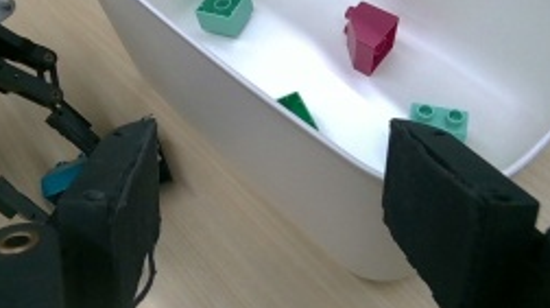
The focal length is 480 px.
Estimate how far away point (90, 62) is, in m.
0.380
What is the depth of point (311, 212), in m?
0.223
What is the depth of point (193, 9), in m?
0.373
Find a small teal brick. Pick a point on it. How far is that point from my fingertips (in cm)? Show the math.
Where the fingertips would meet: pixel (268, 149), depth: about 11.2 cm
Small teal brick: pixel (225, 7), depth: about 35.7 cm
Forward = object depth - fingertip depth = 35.7 - 11.2 = 24.5 cm
Right of the fingertips: about -1.2 cm
Down from the fingertips: about -9.2 cm
Total distance = sqrt(forward^2 + right^2 + down^2) = sqrt(24.5^2 + (-1.2)^2 + (-9.2)^2) = 26.2 cm
